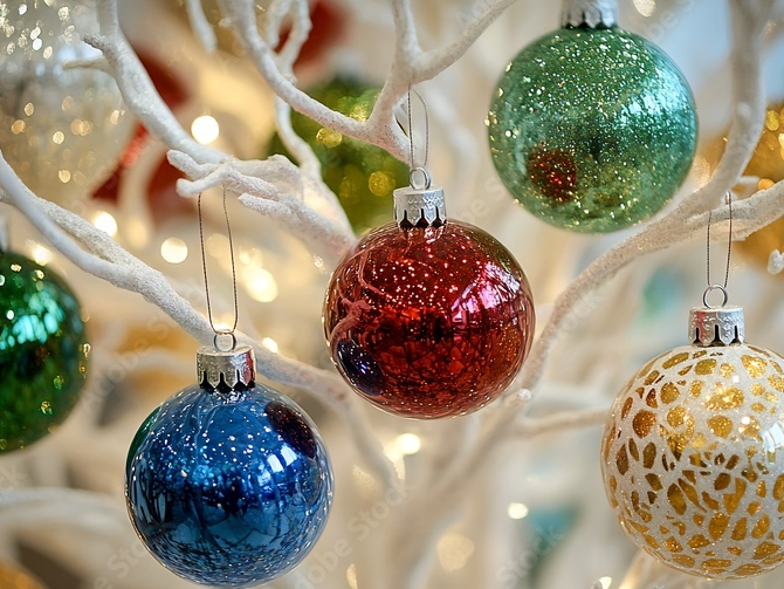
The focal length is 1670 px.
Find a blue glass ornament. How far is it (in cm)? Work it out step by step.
Pixel: (227, 478)
Opposite edges: (220, 354), (234, 588)
Apparent span = √((234 - 220)² + (588 - 354)²) = 234 px
Actual span ≈ 7.2 cm
Distance from the camera = focal length · actual span / apparent span = 1670 · 7.2 / 234 = 51.4 cm
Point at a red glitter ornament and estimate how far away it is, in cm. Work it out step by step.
Pixel: (427, 313)
Opposite edges: (404, 189), (448, 416)
Apparent span = √((448 - 404)² + (416 - 189)²) = 231 px
Actual span ≈ 7.0 cm
Distance from the camera = focal length · actual span / apparent span = 1670 · 7.0 / 231 = 50.6 cm
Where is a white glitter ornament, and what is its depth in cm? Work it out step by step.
Pixel: (721, 454)
Opposite edges: (700, 309), (740, 576)
Apparent span = √((740 - 700)² + (576 - 309)²) = 270 px
Actual span ≈ 8.1 cm
Distance from the camera = focal length · actual span / apparent span = 1670 · 8.1 / 270 = 50.1 cm
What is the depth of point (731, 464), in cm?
49.3
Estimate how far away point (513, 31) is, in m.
0.760
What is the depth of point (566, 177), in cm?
52.8
